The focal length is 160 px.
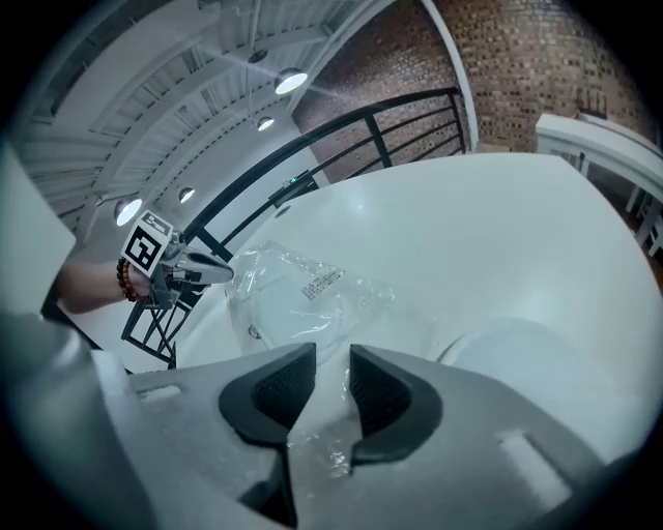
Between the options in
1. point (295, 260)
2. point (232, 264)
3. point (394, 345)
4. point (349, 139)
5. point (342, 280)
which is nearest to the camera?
point (394, 345)

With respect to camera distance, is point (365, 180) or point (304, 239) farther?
point (365, 180)

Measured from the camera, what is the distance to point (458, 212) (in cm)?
14.5

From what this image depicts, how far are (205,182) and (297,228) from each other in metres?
5.791

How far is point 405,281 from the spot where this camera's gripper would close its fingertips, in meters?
0.086

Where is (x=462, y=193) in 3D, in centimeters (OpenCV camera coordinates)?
(17.2, -9.7, 16.0)

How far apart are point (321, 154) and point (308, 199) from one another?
17.807 ft

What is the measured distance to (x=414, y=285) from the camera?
0.124 m

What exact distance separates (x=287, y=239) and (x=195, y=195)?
5.862 meters

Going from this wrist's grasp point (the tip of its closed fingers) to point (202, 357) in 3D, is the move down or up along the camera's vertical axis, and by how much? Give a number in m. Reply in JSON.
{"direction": "down", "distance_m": 0.103}

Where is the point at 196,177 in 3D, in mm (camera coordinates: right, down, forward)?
(-4204, -2747, 3536)

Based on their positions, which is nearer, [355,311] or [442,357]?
[442,357]

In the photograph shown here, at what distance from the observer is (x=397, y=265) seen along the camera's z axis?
0.146 metres

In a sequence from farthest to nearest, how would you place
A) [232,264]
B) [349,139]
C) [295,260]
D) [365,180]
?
[349,139] → [232,264] → [365,180] → [295,260]

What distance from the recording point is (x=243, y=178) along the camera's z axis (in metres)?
0.764

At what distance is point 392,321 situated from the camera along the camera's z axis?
11.5 cm

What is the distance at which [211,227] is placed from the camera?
4.252 m

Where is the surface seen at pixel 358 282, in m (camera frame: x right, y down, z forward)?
(0.027, 0.016, 0.157)

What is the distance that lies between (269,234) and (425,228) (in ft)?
1.220

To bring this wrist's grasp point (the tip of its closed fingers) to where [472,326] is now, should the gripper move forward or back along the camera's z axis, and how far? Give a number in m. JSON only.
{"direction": "back", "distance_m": 0.027}

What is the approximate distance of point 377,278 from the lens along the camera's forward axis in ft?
0.487

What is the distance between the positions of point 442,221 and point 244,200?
5.635 meters

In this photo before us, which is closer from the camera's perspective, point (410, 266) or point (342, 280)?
point (410, 266)

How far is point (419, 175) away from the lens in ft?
0.778

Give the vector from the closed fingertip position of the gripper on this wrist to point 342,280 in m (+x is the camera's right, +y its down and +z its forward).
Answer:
(0.018, -0.038, 0.064)

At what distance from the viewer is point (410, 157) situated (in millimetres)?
2300

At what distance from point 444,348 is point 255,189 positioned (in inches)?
226.71
